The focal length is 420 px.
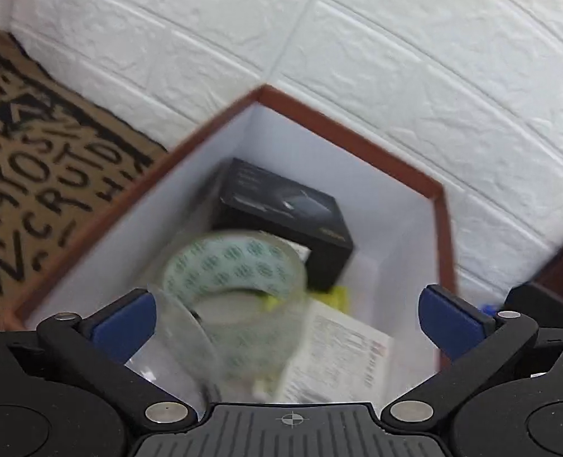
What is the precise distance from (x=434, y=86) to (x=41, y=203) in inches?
12.70

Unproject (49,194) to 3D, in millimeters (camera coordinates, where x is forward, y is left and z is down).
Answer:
(291, 182, -24)

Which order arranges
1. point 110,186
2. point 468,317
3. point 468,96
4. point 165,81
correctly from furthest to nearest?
point 165,81, point 110,186, point 468,96, point 468,317

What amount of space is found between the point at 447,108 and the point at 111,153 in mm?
296

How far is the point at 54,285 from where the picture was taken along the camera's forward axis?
0.15 meters

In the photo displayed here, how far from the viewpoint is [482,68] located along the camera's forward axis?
0.930 feet

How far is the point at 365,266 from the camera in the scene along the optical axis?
388 millimetres

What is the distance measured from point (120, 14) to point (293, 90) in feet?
0.60

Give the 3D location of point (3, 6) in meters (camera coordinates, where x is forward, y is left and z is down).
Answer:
(0.353, 0.329, -0.249)

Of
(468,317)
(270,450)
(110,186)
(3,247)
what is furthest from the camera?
(110,186)

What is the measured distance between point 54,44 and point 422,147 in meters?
0.39

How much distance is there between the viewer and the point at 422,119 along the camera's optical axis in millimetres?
323

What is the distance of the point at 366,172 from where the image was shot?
0.36 metres

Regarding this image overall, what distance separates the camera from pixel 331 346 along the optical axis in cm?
26.0

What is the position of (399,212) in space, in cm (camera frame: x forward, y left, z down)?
(36.9, -10.7, -1.4)

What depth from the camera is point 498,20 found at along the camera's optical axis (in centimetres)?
25.8

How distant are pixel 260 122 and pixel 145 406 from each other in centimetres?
31.6

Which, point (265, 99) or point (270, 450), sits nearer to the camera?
point (270, 450)

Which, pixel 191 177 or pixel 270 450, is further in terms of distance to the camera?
pixel 191 177

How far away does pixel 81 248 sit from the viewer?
0.16 meters

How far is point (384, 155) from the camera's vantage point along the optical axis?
345mm

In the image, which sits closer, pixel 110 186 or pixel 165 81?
pixel 110 186

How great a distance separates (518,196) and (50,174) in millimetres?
406
